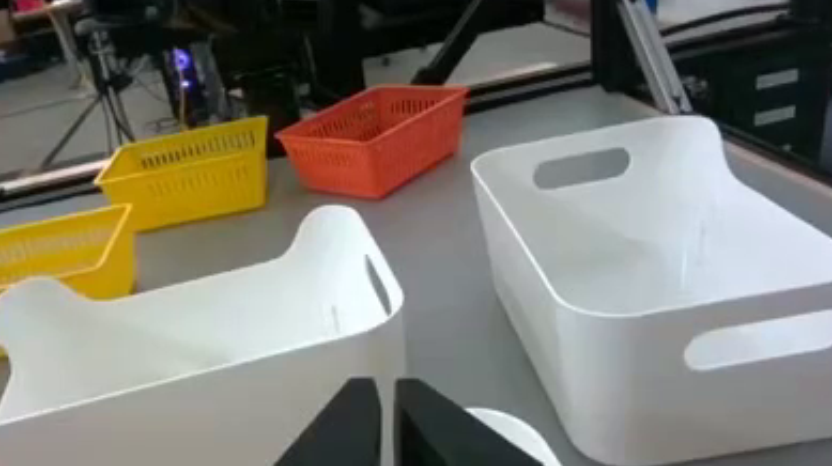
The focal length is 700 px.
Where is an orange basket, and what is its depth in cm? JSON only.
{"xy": [362, 148], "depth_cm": 64.2}
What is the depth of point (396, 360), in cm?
29.1
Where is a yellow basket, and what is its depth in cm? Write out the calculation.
Pixel: (185, 176)
Edges: (105, 192), (263, 161)
Size in the image = sqrt((263 - 105)^2 + (192 - 161)^2) = 161 px
Real size: about 16.3 cm
Depth = focal length * real size / size in the image = 700 * 16.3 / 161 = 70.9 cm
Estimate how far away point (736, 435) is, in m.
0.28
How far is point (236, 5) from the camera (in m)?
0.53
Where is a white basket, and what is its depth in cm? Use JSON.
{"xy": [713, 325], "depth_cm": 25.4}
